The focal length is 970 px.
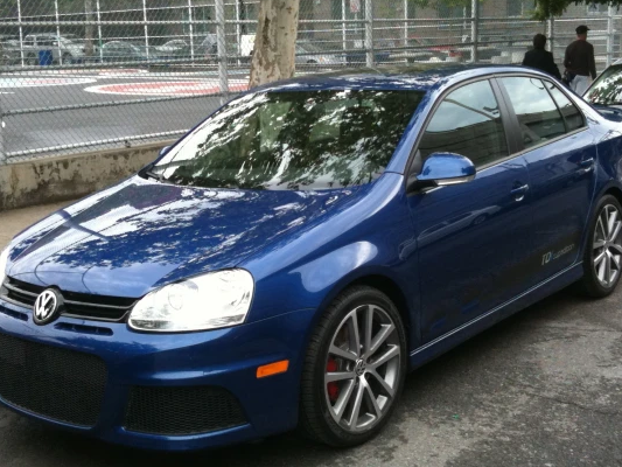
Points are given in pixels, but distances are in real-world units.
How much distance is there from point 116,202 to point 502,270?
204cm

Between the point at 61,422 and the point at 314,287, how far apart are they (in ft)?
3.77

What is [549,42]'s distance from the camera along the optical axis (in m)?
19.9

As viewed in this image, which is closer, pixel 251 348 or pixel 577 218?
pixel 251 348

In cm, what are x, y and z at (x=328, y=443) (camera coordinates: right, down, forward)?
(7, 88, 410)

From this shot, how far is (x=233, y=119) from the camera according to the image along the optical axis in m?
5.51

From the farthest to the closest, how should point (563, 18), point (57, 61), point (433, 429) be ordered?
point (563, 18)
point (57, 61)
point (433, 429)

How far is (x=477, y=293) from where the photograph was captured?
4973 millimetres

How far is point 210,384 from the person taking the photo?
366 cm

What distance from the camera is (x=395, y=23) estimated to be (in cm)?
1460

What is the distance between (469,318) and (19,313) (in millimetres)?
2221

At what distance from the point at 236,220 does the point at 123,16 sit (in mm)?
6698

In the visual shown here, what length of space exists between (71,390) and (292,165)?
64.3 inches

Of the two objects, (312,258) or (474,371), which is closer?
(312,258)

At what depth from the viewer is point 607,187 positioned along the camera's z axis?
629 cm

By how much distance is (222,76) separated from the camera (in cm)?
1131

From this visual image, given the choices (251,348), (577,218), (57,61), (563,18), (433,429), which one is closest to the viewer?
(251,348)

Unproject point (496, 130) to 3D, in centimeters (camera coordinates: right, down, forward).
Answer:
(102, -57, 539)

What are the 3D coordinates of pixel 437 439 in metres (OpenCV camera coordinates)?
(0.56, 0.91, 4.32)

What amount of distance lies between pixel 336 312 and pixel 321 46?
9803mm

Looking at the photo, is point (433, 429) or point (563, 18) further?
point (563, 18)

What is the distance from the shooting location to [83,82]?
9.95 meters

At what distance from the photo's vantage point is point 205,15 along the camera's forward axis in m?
11.2
